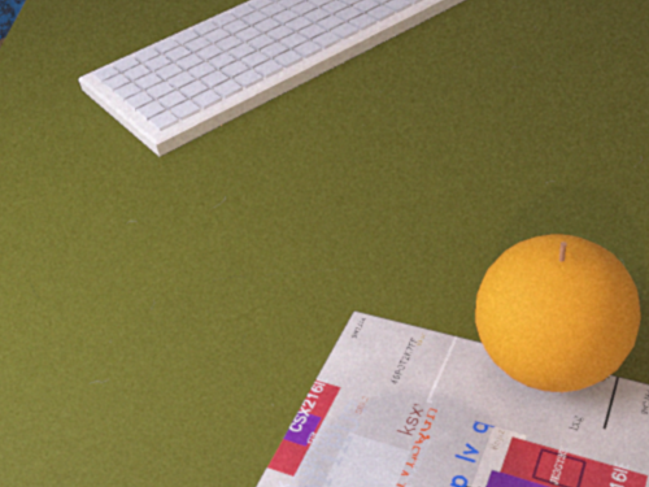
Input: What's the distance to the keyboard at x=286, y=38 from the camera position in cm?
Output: 68.3
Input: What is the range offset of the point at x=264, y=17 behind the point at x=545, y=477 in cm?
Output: 33.3
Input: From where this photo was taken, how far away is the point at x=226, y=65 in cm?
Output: 66.5
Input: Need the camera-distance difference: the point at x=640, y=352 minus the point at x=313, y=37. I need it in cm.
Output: -25.1
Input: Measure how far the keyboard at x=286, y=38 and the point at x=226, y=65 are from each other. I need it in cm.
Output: 5.6
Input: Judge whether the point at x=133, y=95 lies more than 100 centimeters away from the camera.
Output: Nope
